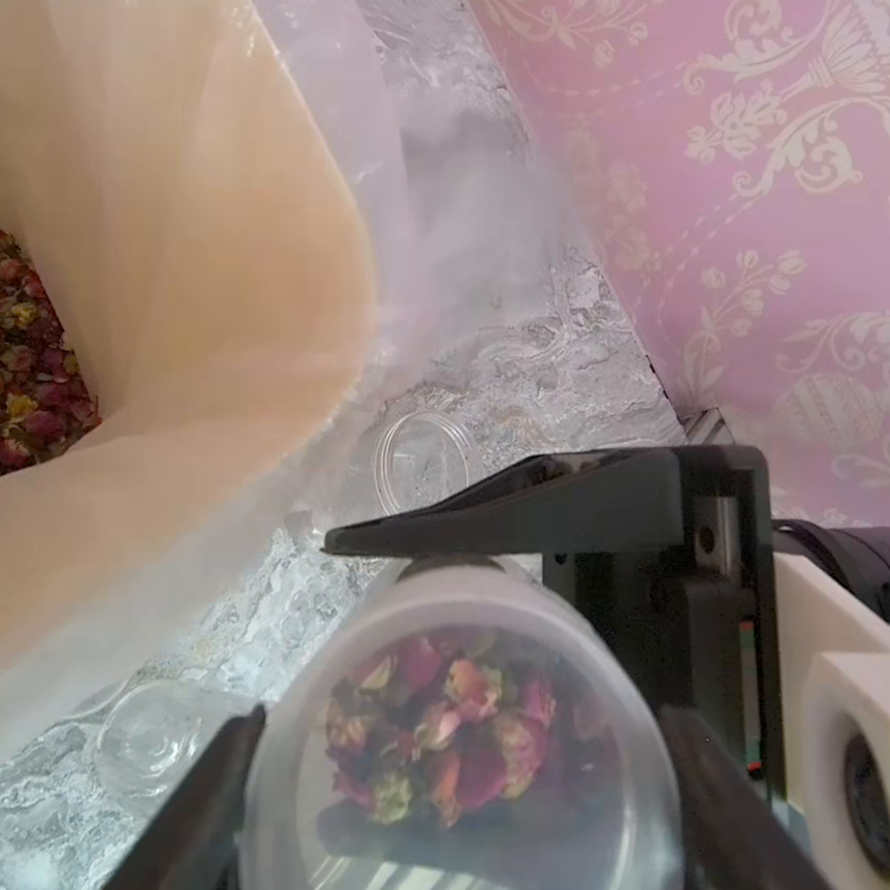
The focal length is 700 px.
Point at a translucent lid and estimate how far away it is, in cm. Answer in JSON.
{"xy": [463, 794], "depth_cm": 8.2}
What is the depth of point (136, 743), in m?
0.355
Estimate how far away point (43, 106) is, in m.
0.263
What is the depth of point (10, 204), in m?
0.319
